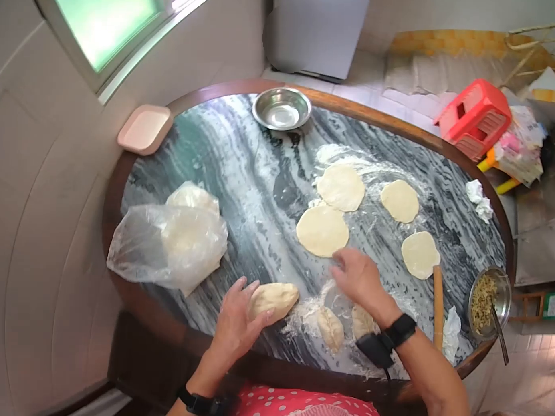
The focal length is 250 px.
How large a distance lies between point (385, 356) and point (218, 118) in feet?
2.286

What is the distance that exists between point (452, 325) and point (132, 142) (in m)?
1.034

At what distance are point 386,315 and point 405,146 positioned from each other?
1.781 ft

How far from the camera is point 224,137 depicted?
0.649 metres

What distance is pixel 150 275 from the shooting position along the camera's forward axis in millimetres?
353

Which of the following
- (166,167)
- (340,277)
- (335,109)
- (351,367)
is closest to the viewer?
(340,277)

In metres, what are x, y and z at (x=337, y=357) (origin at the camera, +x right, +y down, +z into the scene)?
(0.135, 0.343, 0.480)

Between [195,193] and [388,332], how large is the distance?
1.571 ft

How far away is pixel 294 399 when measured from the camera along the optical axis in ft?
1.146

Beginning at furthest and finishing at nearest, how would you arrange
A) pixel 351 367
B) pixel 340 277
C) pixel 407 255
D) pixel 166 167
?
pixel 166 167
pixel 407 255
pixel 351 367
pixel 340 277

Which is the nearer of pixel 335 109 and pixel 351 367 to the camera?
pixel 351 367

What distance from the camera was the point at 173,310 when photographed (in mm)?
511

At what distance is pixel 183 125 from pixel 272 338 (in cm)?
61.8

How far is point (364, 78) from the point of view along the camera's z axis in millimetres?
1812

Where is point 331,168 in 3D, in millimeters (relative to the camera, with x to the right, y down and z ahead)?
(141, -104, 626)

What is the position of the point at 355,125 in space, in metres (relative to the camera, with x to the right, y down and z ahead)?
(0.229, -0.244, 0.674)

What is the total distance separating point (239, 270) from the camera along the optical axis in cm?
53.7

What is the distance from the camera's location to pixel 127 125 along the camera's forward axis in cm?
62.7

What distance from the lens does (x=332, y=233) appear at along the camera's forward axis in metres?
0.570

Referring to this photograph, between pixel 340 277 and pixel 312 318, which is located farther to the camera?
pixel 312 318

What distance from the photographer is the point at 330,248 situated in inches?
21.98

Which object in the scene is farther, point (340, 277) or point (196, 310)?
point (196, 310)

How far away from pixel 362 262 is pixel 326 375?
0.302 m
